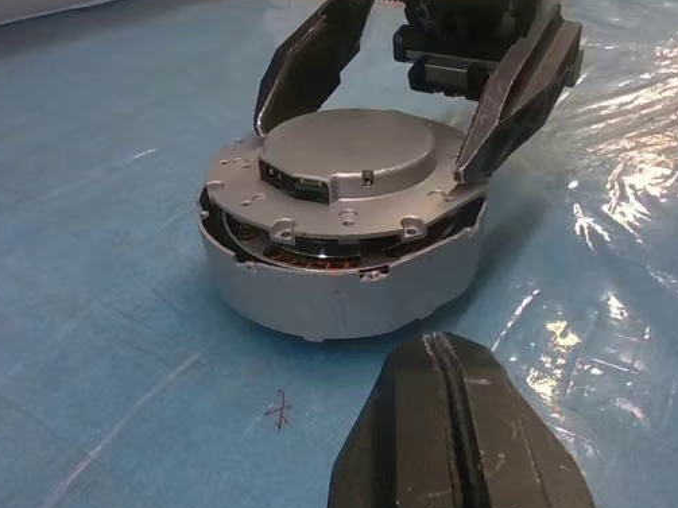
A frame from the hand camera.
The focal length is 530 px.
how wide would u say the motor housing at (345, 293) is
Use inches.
About 3.5 inches.
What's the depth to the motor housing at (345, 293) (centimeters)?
About 14.9 centimeters.
